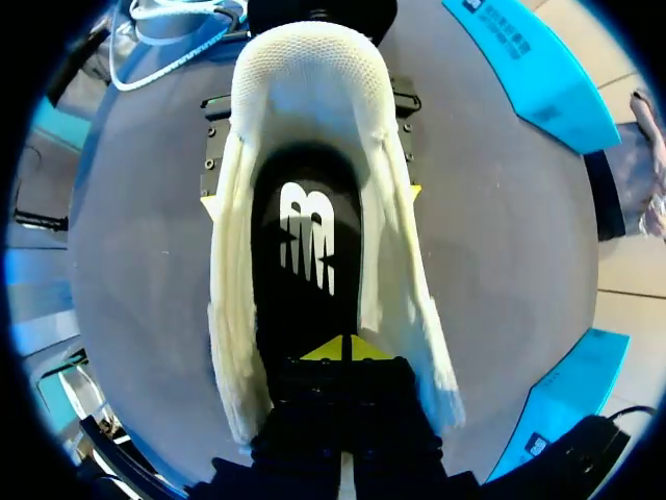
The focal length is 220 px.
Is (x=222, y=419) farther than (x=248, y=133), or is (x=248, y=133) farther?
(x=222, y=419)

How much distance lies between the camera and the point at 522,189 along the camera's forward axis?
0.19m

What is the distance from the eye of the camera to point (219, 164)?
95 millimetres

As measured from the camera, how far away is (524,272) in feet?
0.61

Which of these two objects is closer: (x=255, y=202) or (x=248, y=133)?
(x=248, y=133)

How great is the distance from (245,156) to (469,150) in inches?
7.93

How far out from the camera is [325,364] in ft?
0.26

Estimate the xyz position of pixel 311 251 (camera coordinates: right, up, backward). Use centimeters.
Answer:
(-1.9, 0.3, -11.4)

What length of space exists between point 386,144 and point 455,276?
0.470 ft

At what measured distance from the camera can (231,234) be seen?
0.226ft

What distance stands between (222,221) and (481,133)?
248mm

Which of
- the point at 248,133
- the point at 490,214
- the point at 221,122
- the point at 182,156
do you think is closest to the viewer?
the point at 248,133

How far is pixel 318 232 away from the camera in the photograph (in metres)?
0.12

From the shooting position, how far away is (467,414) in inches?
7.04

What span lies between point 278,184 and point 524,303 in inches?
10.66

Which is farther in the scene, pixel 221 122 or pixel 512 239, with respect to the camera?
pixel 512 239

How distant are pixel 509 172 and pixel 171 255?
0.34 metres

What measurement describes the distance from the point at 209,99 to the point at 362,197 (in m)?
0.11

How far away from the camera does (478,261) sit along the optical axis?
6.85 inches

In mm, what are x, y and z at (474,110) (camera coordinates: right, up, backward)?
(142, 164, -176)

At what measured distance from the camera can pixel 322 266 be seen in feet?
0.38

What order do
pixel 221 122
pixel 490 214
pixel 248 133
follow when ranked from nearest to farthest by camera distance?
1. pixel 248 133
2. pixel 221 122
3. pixel 490 214

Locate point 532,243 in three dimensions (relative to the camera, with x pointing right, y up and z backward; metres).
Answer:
(0.216, 0.015, -0.188)
